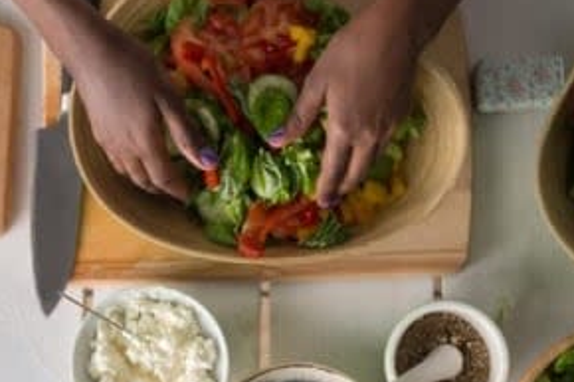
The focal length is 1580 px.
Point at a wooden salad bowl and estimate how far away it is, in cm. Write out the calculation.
Location: (181, 226)
Edge pixels: (74, 107), (462, 167)
Span in the image = sqrt((462 - 74)^2 + (167 - 107)^2) = 393 px
Real span ≈ 34.1 cm
Distance from the camera = focal length * real span / span in the image = 1580 * 34.1 / 393 = 137.1 cm
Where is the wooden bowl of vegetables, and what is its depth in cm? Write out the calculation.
Location: (248, 99)
Edge pixels: (109, 12), (410, 222)
Span in the image = sqrt((410 - 109)^2 + (222 - 12)^2) = 367 px
Real span ≈ 31.6 cm
Distance from the camera = focal length * real span / span in the image = 1580 * 31.6 / 367 = 136.0 cm
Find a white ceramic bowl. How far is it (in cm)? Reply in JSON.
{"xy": [86, 357], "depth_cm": 141.6}
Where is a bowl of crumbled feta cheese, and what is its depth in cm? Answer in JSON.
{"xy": [149, 365], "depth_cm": 141.1}
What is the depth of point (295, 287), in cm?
148.4
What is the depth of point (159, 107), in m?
1.312
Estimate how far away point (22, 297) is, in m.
1.479
